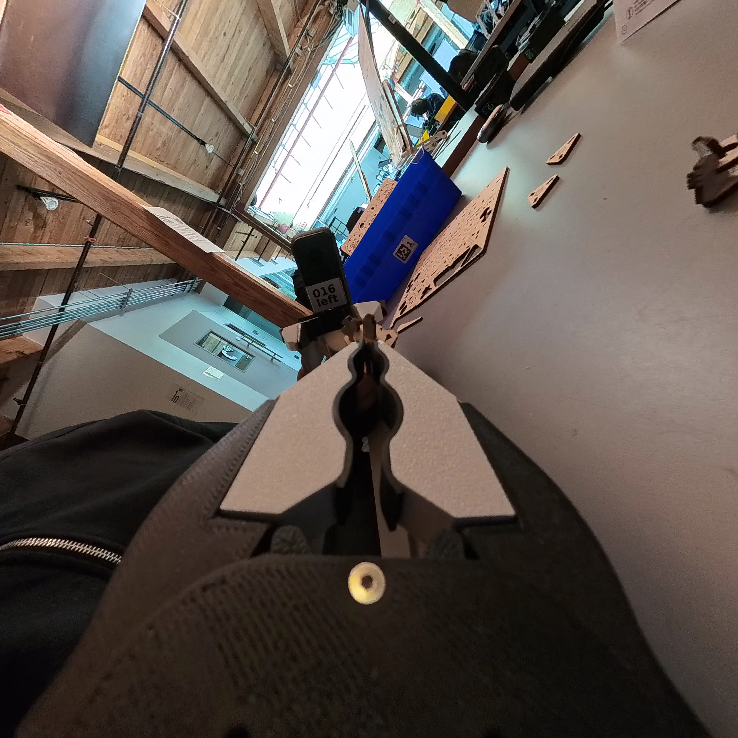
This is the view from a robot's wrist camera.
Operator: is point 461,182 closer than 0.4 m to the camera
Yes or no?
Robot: No.
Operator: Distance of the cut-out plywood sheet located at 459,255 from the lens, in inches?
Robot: 14 in.
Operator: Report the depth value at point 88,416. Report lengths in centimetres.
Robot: 372 cm.
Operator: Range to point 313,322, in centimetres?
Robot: 26 cm.
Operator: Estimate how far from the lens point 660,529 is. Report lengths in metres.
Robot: 0.09 m.
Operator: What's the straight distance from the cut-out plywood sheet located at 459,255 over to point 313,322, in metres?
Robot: 0.20 m.
